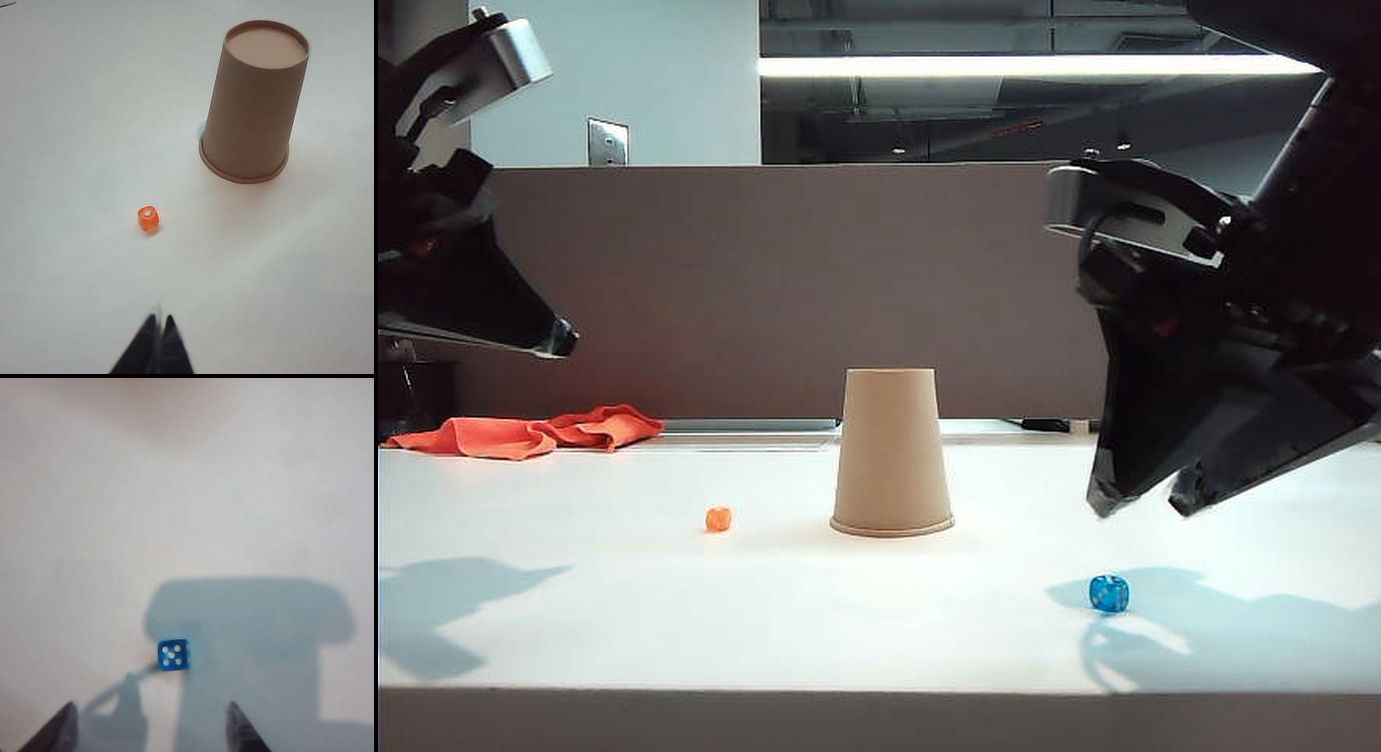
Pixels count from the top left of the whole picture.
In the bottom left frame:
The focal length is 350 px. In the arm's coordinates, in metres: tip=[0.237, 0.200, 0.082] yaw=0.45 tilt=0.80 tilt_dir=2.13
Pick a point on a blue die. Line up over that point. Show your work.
Blue die: pixel (174, 654)
Where the gripper would land: (177, 685)
Error right in the picture: about 0.000 m
Error up in the picture: about 0.012 m
Picture right, in the arm's axes = (cos(yaw), sin(yaw)) = (cos(0.45), sin(0.45)) = (0.900, 0.435)
Picture up, in the arm's axes = (-sin(yaw), cos(yaw)) = (-0.435, 0.900)
Move = error right * picture right + error up * picture up = 0.000 * (0.900, 0.435) + 0.012 * (-0.435, 0.900) = (-0.005, 0.011) m
New position = tip + move = (0.237, 0.200) + (-0.005, 0.011) = (0.232, 0.211) m
Distance to move = sqrt((-0.005)^2 + 0.011^2) = 0.012 m
Already lined up (within 0.02 m)? 0.012 < 0.02, so yes
